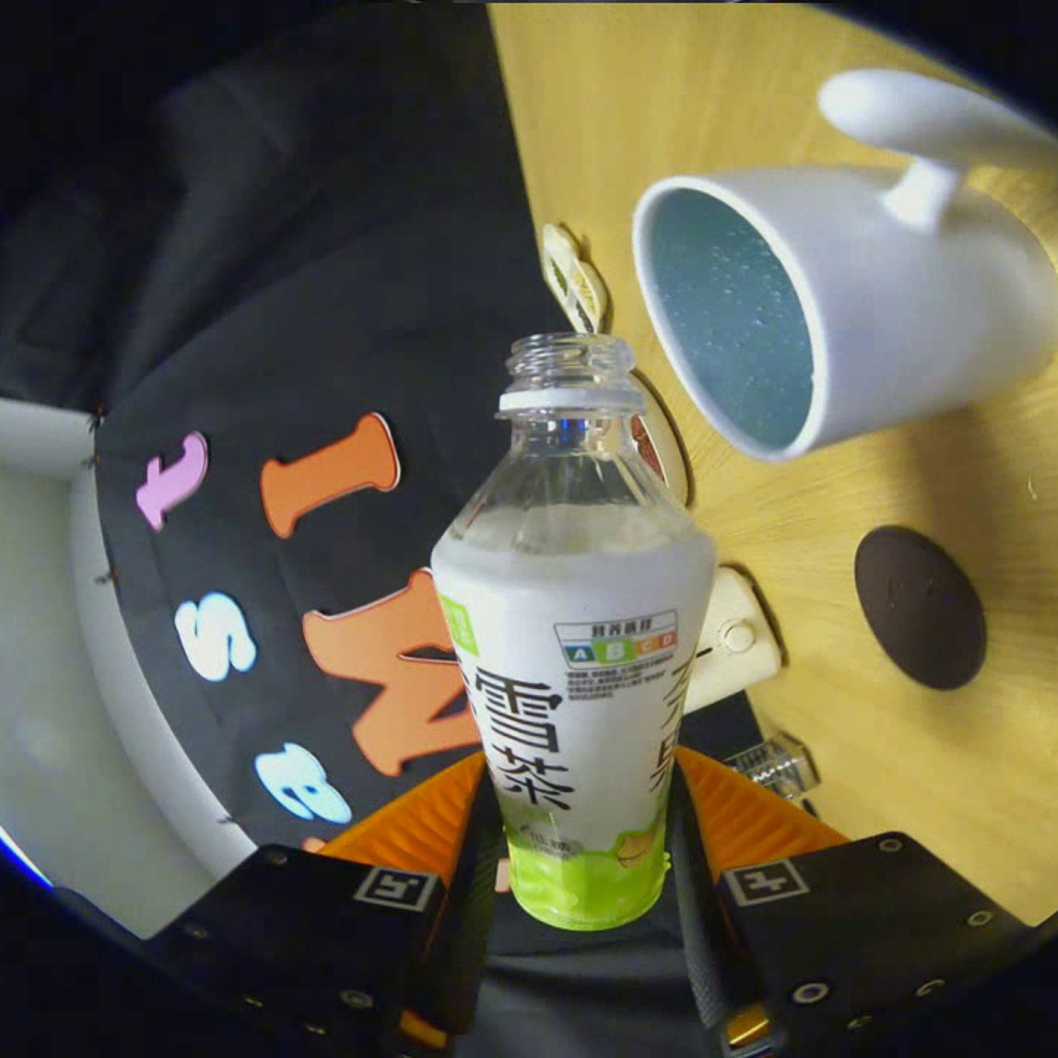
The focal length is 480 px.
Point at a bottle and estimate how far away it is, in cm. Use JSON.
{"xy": [572, 556], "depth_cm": 7.8}
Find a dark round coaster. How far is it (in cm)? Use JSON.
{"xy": [917, 597], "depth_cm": 18.0}
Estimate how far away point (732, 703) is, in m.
0.71
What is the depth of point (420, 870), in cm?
7.5
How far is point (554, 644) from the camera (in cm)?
7.9
